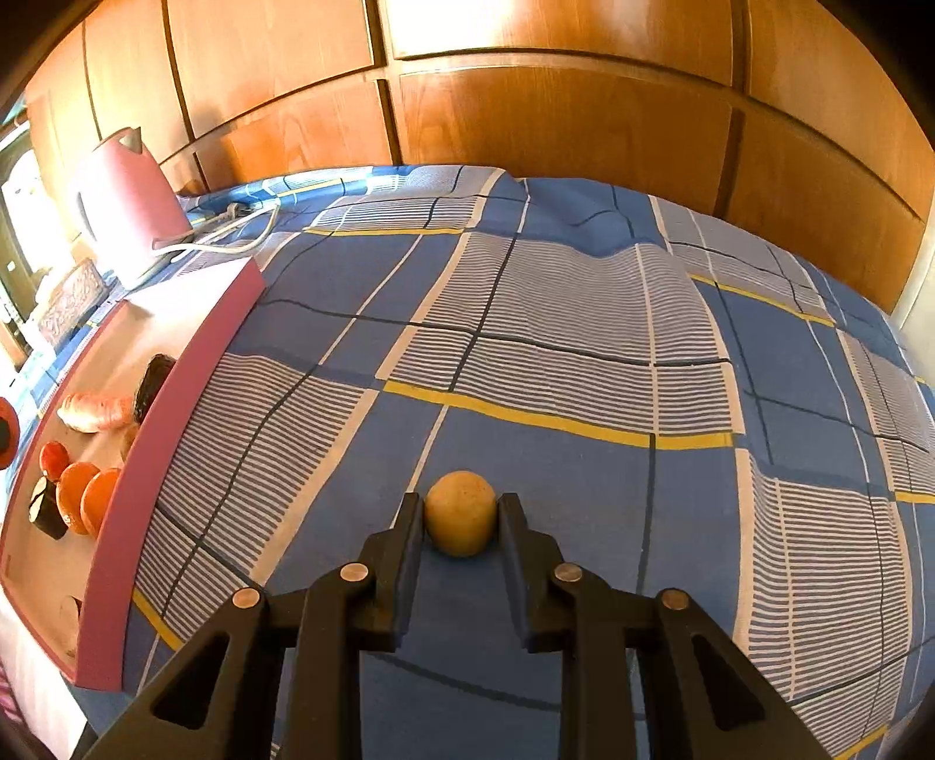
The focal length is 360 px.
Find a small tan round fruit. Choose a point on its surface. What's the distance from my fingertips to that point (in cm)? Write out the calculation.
Where the fingertips would meet: at (462, 505), depth ~ 12.9 cm
Small tan round fruit: at (460, 513), depth ~ 11.3 cm
Ahead = object depth - fingertip depth = 11.3 - 12.9 = -1.6 cm
Right of the fingertips ~ -0.1 cm
Down from the fingertips ~ -0.2 cm
Straight-line distance = sqrt(ahead**2 + right**2 + down**2) = sqrt((-1.6)**2 + (-0.1)**2 + (-0.2)**2) = 1.6 cm
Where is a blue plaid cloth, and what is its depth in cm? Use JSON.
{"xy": [585, 328], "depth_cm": 18.7}
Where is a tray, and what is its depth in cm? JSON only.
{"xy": [169, 444], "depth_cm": 14.7}
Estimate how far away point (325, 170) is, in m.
0.383
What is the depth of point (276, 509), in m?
0.132
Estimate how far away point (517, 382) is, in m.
0.168
